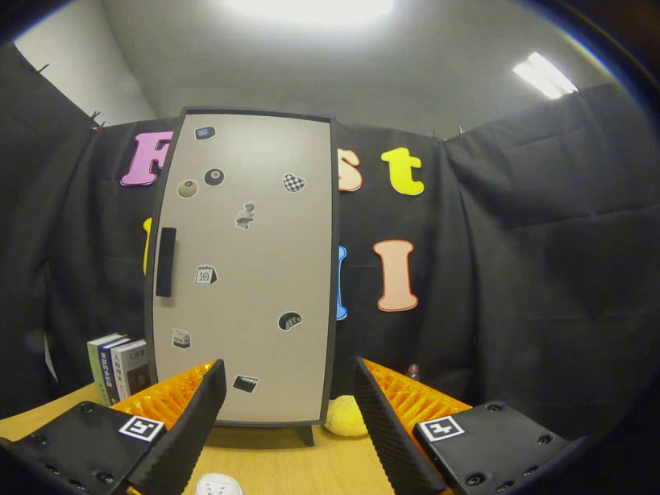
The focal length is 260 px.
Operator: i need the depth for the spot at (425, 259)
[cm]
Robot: 112.2 centimetres
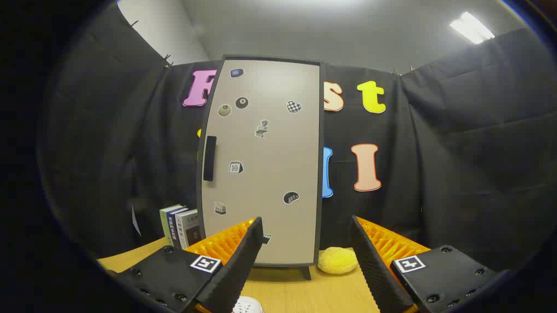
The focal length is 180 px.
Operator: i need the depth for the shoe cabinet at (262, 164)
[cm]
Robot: 53.2 centimetres
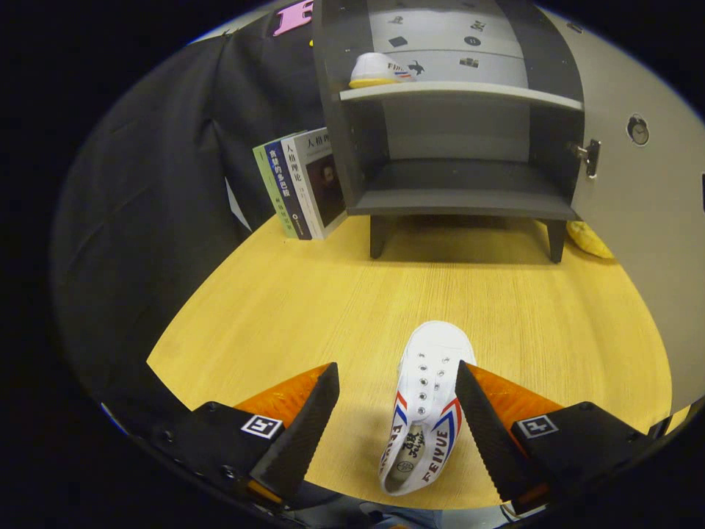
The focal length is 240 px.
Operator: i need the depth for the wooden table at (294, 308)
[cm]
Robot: 29.7 centimetres
